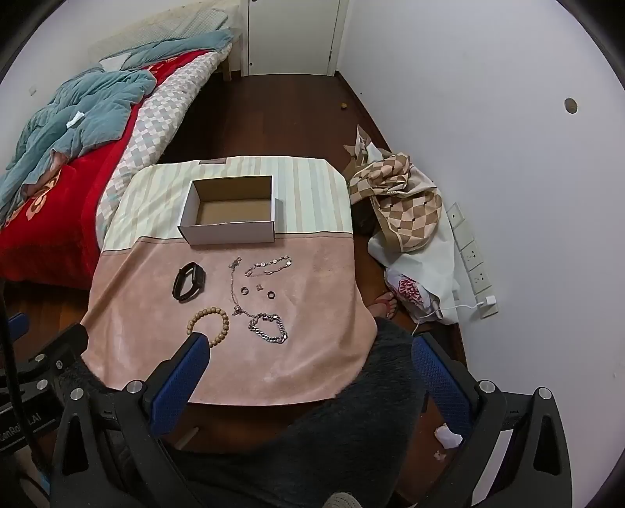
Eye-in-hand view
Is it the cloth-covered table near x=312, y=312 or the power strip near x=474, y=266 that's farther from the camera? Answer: The power strip, by depth.
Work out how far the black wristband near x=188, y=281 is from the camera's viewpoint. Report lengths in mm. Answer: 422 millimeters or so.
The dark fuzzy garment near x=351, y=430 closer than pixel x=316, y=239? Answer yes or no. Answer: Yes.
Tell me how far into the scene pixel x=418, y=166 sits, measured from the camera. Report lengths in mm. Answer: Around 1019 millimeters.
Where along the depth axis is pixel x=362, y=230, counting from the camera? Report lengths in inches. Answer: Pixel x=362, y=230 sits about 39.7 inches away.
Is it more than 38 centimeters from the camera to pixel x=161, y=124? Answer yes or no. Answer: Yes.
